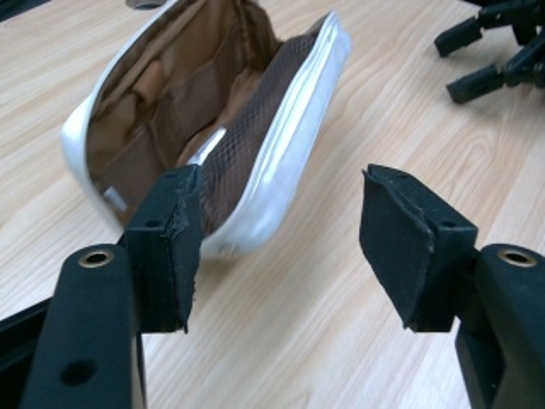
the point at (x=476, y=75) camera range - 326 mm
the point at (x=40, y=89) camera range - 335 mm
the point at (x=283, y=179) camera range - 189 mm
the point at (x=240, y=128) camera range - 240 mm
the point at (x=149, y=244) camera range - 78 mm
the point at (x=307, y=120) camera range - 210 mm
